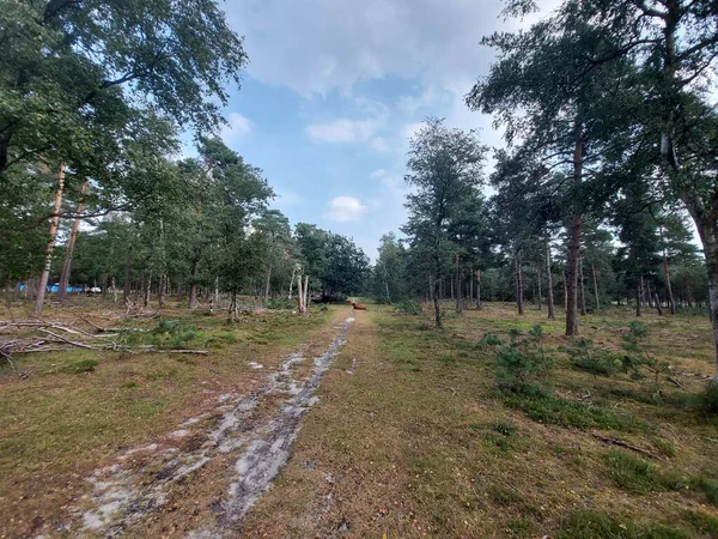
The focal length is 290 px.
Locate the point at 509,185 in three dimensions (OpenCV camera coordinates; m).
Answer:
(7.07, -3.97, 13.52)

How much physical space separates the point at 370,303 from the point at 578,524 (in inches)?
1839

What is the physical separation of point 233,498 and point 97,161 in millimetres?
7743

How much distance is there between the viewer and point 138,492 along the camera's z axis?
8.73 feet

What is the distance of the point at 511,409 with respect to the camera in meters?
4.95

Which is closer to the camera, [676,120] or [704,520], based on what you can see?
[704,520]

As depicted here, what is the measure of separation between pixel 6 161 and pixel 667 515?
12939 mm

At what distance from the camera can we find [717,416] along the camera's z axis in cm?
450

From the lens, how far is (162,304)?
25375mm

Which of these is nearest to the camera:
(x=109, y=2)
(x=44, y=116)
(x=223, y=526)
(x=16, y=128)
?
(x=223, y=526)

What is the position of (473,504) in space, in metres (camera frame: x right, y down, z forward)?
(1.03, 2.13, 2.60)

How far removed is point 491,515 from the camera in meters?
2.48

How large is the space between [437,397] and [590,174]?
8.92 metres

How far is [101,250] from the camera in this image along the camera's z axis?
97.8ft

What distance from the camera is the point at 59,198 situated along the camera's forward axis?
14609 millimetres

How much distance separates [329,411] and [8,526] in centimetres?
330

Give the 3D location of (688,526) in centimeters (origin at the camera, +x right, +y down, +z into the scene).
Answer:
(268, 209, 233)

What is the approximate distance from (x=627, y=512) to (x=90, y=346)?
32.3 feet

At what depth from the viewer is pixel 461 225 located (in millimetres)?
24750

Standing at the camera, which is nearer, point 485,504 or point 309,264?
point 485,504

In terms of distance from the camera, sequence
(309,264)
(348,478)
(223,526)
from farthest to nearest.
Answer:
(309,264) > (348,478) > (223,526)

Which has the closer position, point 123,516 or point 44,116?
point 123,516

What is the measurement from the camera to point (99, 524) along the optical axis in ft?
7.47
